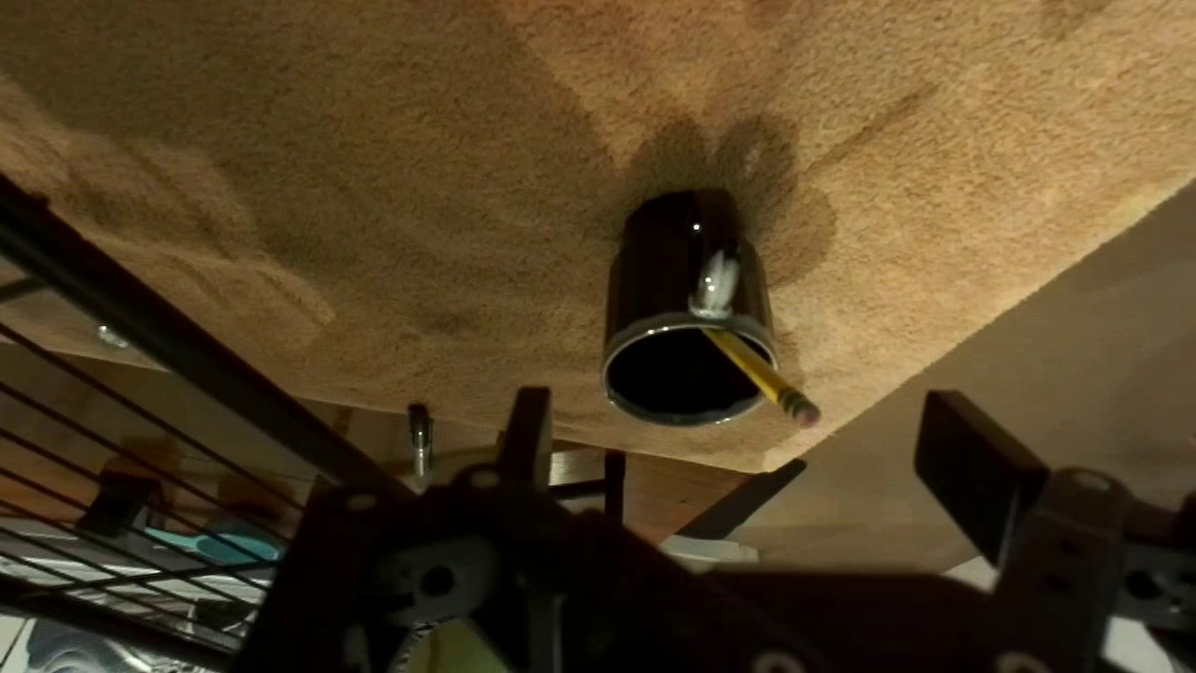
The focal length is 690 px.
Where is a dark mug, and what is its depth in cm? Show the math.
Pixel: (675, 381)
Opposite edges: (669, 193), (695, 424)
Apparent size = sqrt((695 - 669)^2 + (424 - 193)^2) = 232 px
Actual size: about 10.5 cm
Distance from the camera = focal length * actual size / apparent size = 690 * 10.5 / 232 = 31.2 cm
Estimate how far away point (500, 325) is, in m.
0.388
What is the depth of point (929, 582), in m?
0.094
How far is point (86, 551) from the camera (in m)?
0.623
